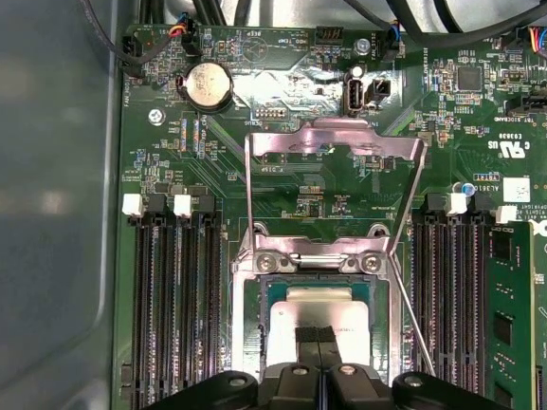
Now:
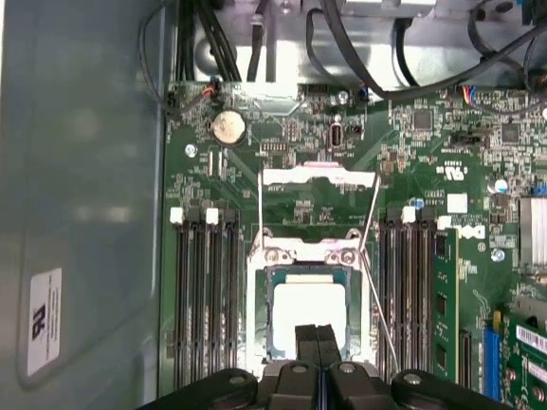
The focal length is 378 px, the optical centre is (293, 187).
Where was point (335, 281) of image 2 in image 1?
[354, 296]
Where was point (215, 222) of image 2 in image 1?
[187, 213]
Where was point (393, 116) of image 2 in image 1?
[430, 72]
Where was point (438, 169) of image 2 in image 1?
[491, 144]
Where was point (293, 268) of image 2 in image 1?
[296, 278]
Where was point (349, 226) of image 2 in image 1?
[372, 220]
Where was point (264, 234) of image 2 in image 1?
[257, 232]
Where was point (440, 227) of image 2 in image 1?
[501, 220]
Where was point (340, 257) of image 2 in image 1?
[361, 263]
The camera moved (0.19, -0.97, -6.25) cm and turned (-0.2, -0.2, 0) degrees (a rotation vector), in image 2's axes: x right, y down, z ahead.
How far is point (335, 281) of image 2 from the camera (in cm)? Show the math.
Match in image 1: (354, 296)
Lens distortion: small
Corrected for the turn = (354, 296) rotated by (0.2, 0.2, 0) degrees = (355, 295)
Parallax in x = 355 - 335 = 20 px
Pixels from centre = 355 - 293 = 62 px
Depth = (focal length * move right - pixels from centre * move ahead) / parallax = (378 * 0.19 - 62 * (-6.25)) / 20 = (71.82 - (-387.5)) / 20 = 459.32 / 20 = 23.0 cm
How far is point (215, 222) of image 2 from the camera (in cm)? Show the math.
Match in image 1: (187, 213)
Lens distortion: small
Corrected for the turn = (187, 213) rotated by (0.2, 0.2, 0) degrees = (188, 212)
Parallax in x = 188 - 215 = -27 px
Pixels from centre = 188 - 293 = -105 px
Depth = (focal length * move right - pixels from centre * move ahead) / parallax = (378 * 0.19 - (-105) * (-6.25)) / (-27) = (71.82 - 656.25) / (-27) = -584.43 / (-27) = 21.6 cm
